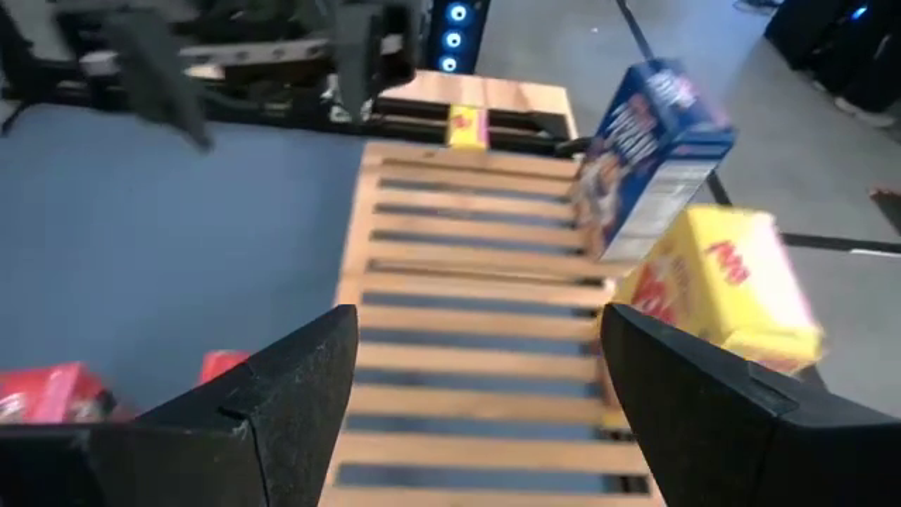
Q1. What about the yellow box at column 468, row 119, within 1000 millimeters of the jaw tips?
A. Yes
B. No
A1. A

